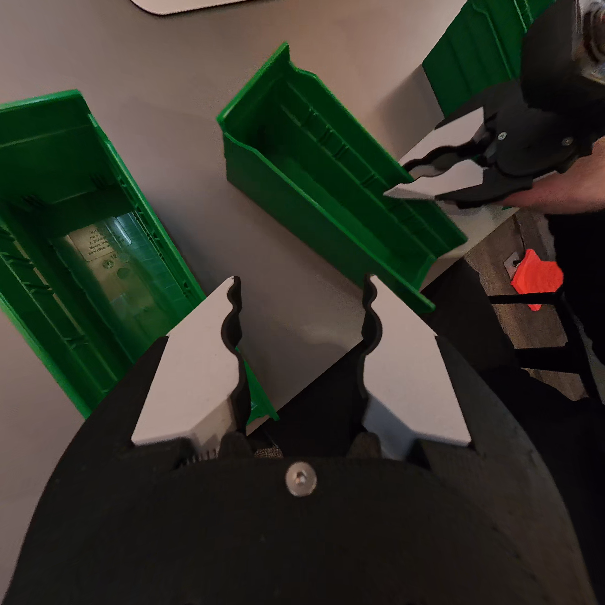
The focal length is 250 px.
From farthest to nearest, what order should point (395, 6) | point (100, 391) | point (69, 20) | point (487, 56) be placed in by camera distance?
point (395, 6)
point (487, 56)
point (69, 20)
point (100, 391)

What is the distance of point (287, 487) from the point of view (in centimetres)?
4.9

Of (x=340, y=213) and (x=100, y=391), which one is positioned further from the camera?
(x=340, y=213)

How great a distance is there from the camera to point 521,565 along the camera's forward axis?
0.039 metres

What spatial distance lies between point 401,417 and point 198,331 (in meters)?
0.071

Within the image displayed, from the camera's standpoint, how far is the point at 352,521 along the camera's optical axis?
44 millimetres

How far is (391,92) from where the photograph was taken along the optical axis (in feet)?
1.314

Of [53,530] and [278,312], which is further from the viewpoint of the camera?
[278,312]

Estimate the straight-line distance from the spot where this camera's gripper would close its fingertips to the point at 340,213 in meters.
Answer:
0.237

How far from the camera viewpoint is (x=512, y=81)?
0.670 ft

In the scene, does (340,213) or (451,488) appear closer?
(451,488)

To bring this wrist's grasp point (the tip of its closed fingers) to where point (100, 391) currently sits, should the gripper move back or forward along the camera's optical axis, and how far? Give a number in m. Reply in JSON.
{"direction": "forward", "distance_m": 0.038}

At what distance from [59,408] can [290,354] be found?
23.3 cm

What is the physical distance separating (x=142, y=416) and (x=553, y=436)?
0.437 meters

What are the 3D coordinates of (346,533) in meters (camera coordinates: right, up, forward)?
(0.007, -0.039, 0.042)

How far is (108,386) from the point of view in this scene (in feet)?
0.662

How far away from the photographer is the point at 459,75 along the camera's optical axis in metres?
0.390

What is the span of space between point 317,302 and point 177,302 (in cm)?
17.0

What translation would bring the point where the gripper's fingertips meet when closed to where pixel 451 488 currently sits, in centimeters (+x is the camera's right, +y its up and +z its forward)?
(2.9, -5.2, -10.2)

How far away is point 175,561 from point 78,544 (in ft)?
0.065

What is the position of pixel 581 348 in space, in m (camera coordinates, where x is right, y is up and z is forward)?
(0.466, -0.077, 0.424)

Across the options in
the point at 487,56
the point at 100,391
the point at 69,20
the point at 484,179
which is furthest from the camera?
the point at 487,56

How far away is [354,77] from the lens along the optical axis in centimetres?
37.5

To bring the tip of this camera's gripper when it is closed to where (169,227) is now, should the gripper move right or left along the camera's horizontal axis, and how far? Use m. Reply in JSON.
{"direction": "left", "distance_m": 0.147}

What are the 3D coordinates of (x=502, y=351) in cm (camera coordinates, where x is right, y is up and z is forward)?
(37.7, -9.2, 47.9)

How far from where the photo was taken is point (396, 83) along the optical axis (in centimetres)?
40.5

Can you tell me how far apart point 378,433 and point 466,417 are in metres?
0.022
